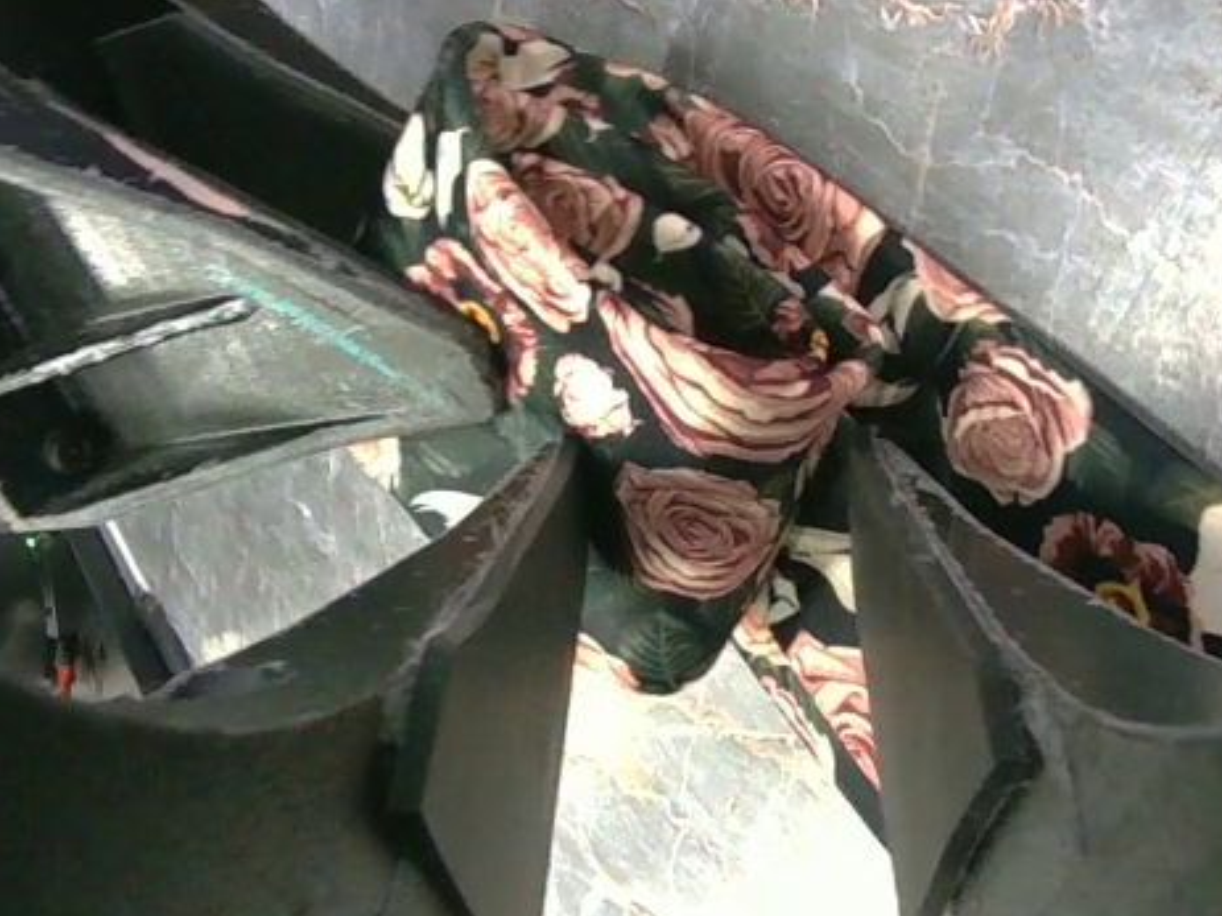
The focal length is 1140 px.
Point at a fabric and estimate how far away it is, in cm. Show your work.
Pixel: (716, 318)
Edges: (686, 683), (980, 293)
Size in pixels = sqrt((980 - 686)^2 + (683 - 293)^2) = 488 px
Real size: about 6.2 cm
Depth = focal length * real size / size in pixels = 1140 * 6.2 / 488 = 14.5 cm
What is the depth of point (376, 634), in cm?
8.3
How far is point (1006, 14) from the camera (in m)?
0.137
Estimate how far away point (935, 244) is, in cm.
14.7
